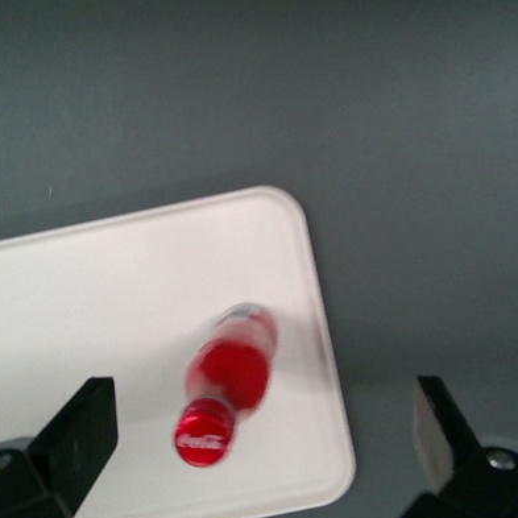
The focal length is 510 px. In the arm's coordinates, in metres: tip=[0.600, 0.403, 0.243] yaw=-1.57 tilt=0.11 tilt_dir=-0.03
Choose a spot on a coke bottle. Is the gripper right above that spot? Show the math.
Coke bottle: pixel (226, 380)
Where the gripper would land: (280, 276)
Gap right in the picture ≈ -0.026 m
Gap up in the picture ≈ -0.036 m
Picture right, in the arm's axes = (cos(yaw), sin(yaw)) = (cos(-1.57), sin(-1.57)) = (0.001, -1.000)
Picture up, in the arm's axes = (-sin(yaw), cos(yaw)) = (1.000, 0.001)
Move = gap right × picture right + gap up × picture up = -0.026 × (0.001, -1.000) + (-0.036) × (1.000, 0.001) = (-0.036, 0.026) m
Target = tip + move = (0.600, 0.403) + (-0.036, 0.026) = (0.564, 0.429) m
Length of the move = √((-0.036)² + 0.026²) = 0.044 m
Lined up (within 0.02 m)? 0.044 ≥ 0.02, so no
